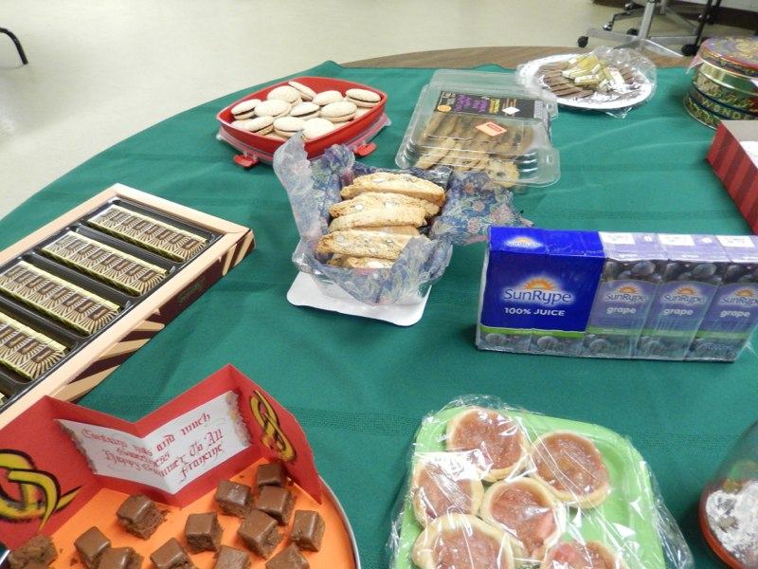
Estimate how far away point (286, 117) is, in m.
0.862
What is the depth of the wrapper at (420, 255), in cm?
62.7
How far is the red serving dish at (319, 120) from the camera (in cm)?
88.8
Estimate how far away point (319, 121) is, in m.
0.862
